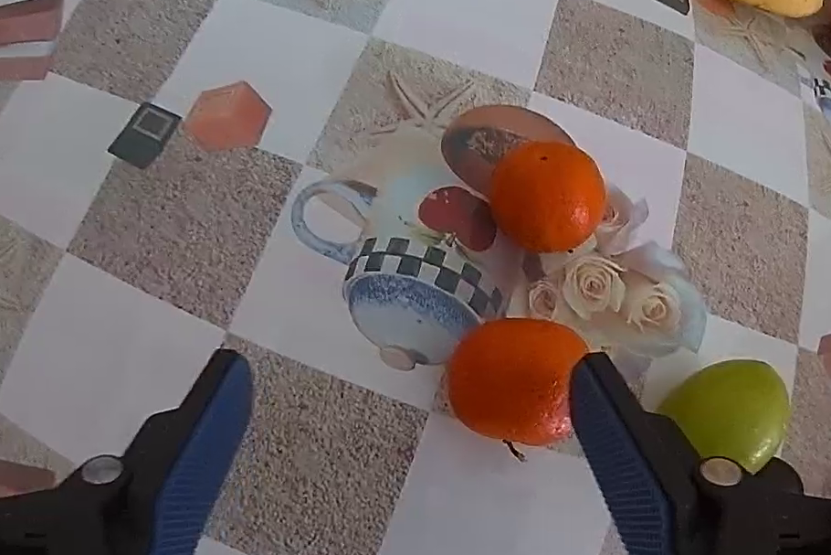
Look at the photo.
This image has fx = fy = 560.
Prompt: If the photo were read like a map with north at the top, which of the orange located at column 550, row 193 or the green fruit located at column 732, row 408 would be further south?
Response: the green fruit

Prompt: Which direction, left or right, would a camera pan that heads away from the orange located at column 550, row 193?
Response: left

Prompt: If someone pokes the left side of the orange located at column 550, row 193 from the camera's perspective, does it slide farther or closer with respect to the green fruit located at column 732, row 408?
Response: closer

